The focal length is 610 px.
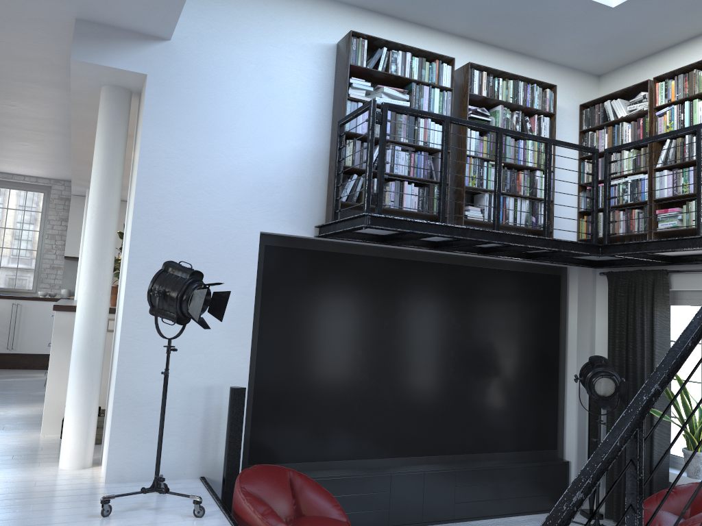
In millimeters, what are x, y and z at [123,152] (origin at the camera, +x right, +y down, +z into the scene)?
(-1849, -703, 4943)

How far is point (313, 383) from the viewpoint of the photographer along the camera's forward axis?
16.7 feet

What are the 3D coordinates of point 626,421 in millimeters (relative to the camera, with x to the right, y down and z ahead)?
(657, 436, 1446)

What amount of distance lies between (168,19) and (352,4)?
1.74 metres

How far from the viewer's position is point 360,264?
5362mm

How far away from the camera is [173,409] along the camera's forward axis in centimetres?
450

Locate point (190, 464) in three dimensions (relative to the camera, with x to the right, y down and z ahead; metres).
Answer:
(-1.19, 1.68, 4.52)

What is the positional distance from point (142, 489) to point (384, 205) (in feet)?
7.99

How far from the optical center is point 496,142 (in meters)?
4.80

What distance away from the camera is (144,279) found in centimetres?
449

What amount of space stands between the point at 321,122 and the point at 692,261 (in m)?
3.47

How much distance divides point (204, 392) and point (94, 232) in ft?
5.00

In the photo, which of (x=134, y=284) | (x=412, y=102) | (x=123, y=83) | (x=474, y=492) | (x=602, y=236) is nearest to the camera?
(x=134, y=284)

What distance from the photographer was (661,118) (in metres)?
5.54

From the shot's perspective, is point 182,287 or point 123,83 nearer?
point 182,287

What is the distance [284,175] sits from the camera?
5010 mm

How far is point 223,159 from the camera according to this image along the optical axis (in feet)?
15.8

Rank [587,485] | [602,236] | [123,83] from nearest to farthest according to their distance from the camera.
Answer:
[587,485] < [123,83] < [602,236]

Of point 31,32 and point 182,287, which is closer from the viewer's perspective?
point 182,287

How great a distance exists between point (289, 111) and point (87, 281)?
82.8 inches

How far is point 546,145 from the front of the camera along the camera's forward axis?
502cm

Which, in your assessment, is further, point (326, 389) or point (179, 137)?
point (326, 389)

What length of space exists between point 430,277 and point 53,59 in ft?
12.6
